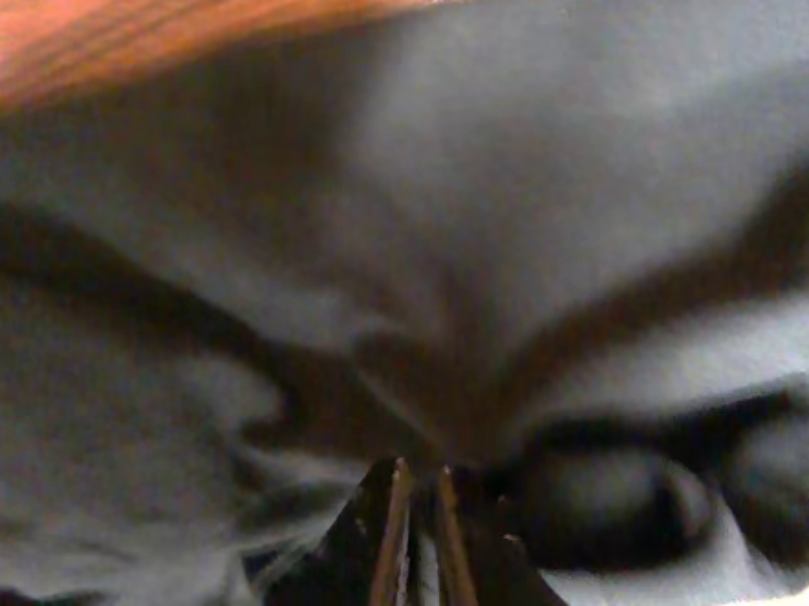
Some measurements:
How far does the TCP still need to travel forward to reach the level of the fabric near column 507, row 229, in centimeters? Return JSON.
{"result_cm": 3.4}
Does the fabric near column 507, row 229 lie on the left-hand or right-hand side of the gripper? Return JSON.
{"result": "right"}
